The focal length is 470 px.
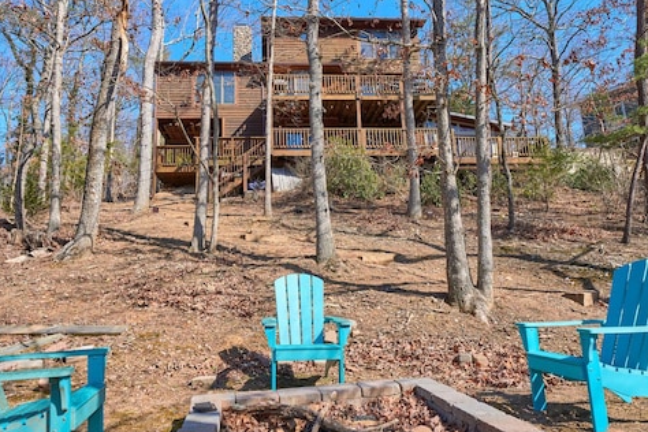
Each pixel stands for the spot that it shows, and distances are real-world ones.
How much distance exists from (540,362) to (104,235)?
357 inches

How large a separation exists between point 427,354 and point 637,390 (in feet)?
7.41

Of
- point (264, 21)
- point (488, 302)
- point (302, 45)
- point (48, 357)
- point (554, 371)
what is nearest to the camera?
point (48, 357)

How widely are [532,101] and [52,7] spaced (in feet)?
33.2

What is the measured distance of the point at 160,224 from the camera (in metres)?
11.5

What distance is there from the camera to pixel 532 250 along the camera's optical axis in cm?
969

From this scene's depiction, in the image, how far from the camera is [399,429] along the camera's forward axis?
108 inches

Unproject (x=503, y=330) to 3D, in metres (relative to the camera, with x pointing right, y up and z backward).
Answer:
(2.20, -1.40, -5.84)

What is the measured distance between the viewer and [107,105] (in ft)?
26.8

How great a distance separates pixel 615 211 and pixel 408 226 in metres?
6.24

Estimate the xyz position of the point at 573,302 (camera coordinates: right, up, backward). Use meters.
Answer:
(3.75, -1.30, -7.17)

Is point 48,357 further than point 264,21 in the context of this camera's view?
No

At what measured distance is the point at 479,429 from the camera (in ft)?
8.33

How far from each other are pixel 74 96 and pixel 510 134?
14892mm

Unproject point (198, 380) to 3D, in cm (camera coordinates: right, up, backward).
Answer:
(-112, -147, -419)

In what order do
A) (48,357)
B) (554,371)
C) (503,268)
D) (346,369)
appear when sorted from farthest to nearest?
(503,268) > (346,369) > (554,371) > (48,357)

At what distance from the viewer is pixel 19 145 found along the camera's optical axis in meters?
14.4

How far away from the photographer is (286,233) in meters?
10.8

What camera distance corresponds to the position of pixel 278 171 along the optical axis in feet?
59.2

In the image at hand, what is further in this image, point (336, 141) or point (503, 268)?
point (336, 141)

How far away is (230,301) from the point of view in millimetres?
6214

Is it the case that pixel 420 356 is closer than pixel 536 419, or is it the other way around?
pixel 536 419

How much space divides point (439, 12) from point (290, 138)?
11.2m
